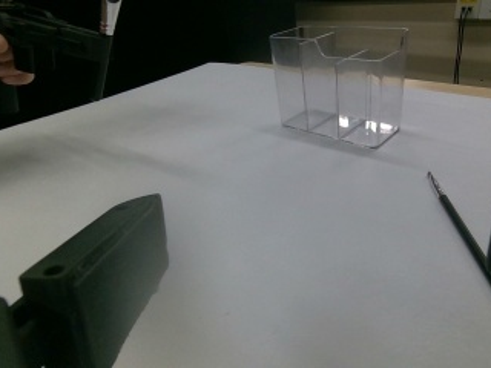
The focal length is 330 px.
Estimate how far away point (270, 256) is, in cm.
22.2
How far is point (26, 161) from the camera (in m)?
0.386
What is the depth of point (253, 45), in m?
1.363
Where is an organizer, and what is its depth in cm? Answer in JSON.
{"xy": [339, 65], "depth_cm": 30.1}
